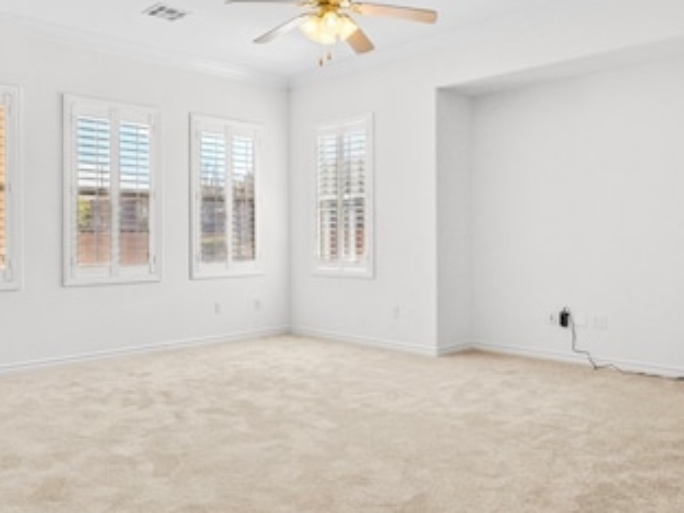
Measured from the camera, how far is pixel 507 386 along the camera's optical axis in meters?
5.16

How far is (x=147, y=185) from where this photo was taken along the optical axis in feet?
21.8

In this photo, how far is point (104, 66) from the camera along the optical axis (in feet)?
20.7

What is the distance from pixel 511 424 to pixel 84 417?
2.69 meters

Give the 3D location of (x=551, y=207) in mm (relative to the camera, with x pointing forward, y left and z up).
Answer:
(6297, -1937, 460)

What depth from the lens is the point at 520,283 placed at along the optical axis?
21.5ft

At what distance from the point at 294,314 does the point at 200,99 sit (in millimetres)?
2670

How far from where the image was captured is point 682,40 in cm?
493

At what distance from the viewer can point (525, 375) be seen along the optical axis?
556 centimetres

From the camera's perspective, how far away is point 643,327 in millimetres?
5698

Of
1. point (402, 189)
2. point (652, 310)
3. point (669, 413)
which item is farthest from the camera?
point (402, 189)

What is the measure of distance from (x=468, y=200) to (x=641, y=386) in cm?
252

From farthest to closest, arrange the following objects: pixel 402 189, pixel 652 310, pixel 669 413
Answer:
pixel 402 189
pixel 652 310
pixel 669 413

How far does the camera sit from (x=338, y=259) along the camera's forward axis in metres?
7.42

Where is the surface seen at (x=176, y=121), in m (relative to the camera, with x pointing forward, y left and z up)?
(6.87, 1.70, 1.38)

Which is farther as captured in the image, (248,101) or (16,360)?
(248,101)

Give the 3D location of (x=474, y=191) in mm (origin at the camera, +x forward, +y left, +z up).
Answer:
(6897, -1348, 661)

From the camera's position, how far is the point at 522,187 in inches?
256

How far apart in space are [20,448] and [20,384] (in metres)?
1.72

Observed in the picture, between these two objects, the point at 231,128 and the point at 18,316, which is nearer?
the point at 18,316

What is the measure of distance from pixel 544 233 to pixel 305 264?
2.73 metres

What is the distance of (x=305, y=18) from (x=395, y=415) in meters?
2.53

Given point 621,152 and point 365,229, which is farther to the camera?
point 365,229
